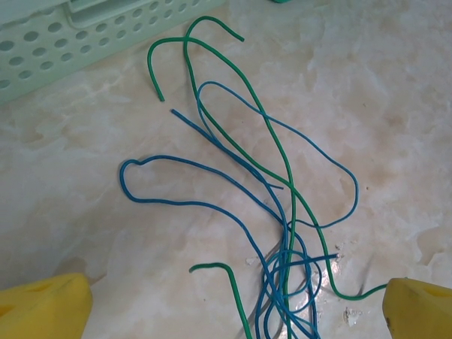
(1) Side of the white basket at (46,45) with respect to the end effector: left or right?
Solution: left
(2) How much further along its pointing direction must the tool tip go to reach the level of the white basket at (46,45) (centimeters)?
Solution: 13.9
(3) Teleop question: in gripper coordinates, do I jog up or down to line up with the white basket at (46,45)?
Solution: up
